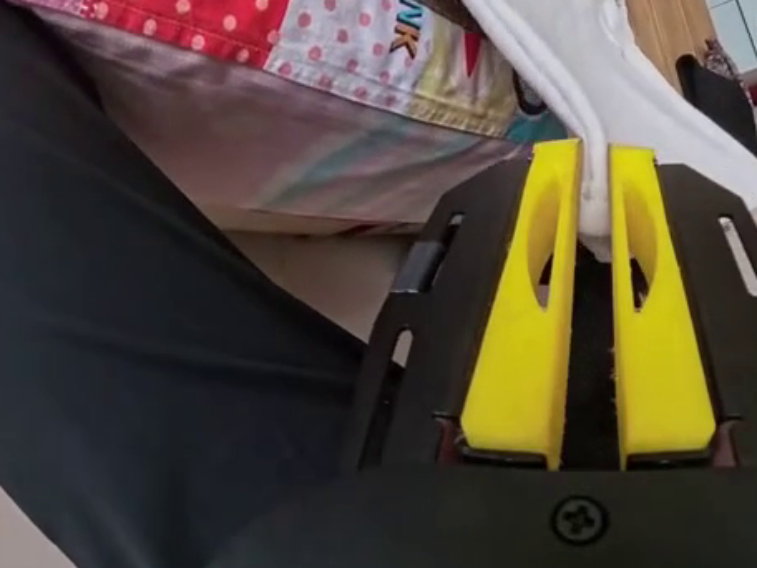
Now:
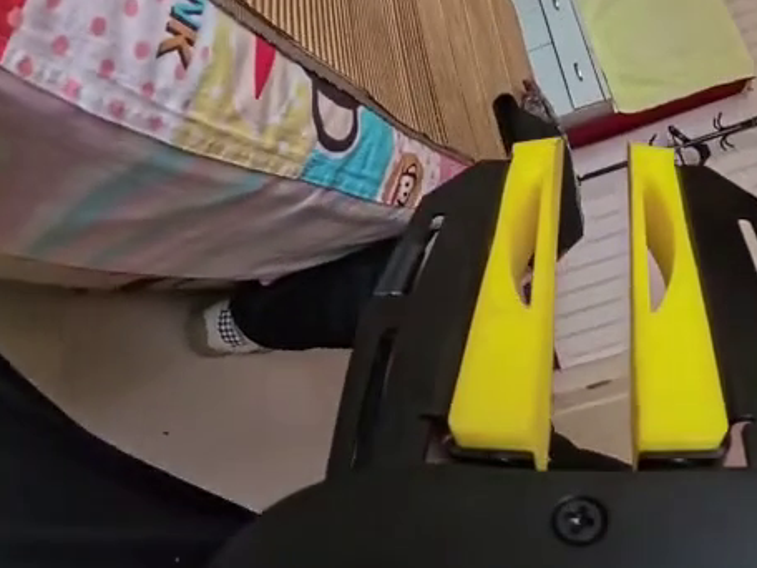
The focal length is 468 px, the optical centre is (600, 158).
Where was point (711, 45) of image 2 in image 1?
out of view
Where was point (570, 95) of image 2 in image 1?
[755, 51]
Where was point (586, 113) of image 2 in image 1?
out of view
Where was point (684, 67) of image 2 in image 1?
out of view
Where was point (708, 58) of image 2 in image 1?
out of view
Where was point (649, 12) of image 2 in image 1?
out of view
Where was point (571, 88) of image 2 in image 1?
out of view
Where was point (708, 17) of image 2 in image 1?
out of view
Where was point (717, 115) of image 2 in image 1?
out of view
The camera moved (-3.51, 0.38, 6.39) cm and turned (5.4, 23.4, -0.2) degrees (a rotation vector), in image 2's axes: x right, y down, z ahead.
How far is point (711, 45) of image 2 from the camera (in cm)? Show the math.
Match in image 1: out of view, so can't triangulate
Depth ~ 330.0 cm
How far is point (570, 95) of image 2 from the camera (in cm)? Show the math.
Match in image 1: (755, 51)
Lens distortion: too large to triangulate
Depth ~ 304.3 cm
